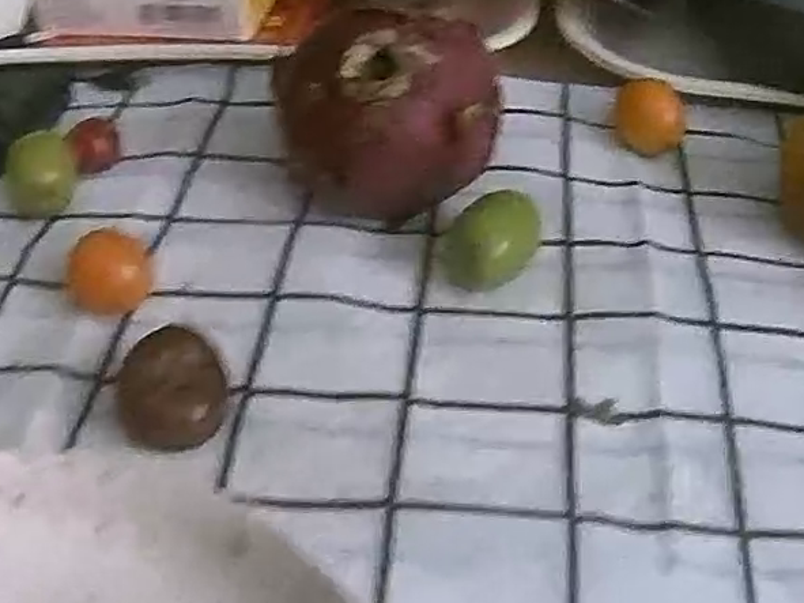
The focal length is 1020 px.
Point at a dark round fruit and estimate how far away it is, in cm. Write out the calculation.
Location: (172, 388)
Opposite edges: (147, 333), (193, 449)
Apparent size = sqrt((193 - 147)**2 + (449 - 333)**2) = 125 px
Actual size ~ 3.5 cm
Depth = focal length * actual size / apparent size = 1020 * 3.5 / 125 = 28.6 cm
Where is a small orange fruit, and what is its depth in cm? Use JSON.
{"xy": [110, 268], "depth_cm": 29.7}
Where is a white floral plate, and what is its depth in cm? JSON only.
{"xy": [19, 545], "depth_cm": 22.6}
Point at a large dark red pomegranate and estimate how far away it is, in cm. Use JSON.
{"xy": [389, 105], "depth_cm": 30.1}
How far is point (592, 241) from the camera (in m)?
0.34
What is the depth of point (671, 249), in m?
0.34
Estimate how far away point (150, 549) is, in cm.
22.6
